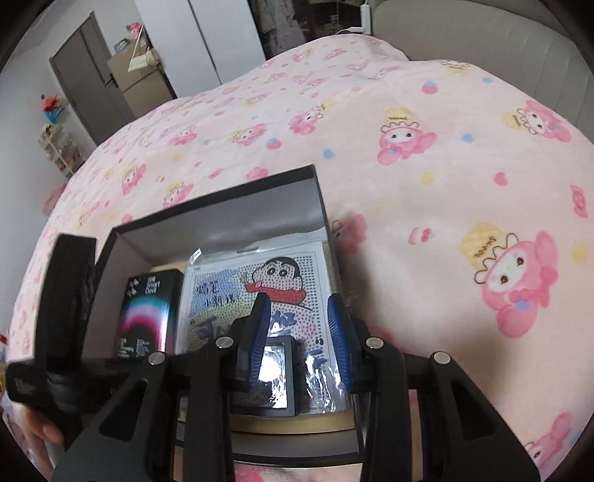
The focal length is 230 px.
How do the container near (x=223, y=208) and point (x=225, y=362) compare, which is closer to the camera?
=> That would be point (x=225, y=362).
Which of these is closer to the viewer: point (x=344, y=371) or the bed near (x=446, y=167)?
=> That's point (x=344, y=371).
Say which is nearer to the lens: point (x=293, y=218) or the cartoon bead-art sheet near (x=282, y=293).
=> That's the cartoon bead-art sheet near (x=282, y=293).
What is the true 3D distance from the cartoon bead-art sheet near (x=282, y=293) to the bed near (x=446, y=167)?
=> The distance is about 225 millimetres.
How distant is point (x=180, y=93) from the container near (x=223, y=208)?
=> Around 1904 millimetres.
